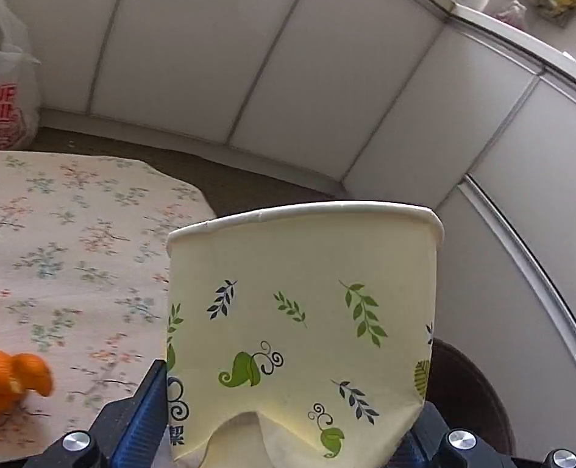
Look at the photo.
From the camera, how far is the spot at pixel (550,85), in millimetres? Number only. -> 602
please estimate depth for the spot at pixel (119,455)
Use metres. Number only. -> 0.065
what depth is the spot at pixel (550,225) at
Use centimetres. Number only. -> 57.9
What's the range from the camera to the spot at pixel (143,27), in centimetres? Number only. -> 75.4
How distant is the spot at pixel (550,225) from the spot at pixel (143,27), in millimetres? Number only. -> 967
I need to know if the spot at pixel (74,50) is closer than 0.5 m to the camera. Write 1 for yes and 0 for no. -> 0
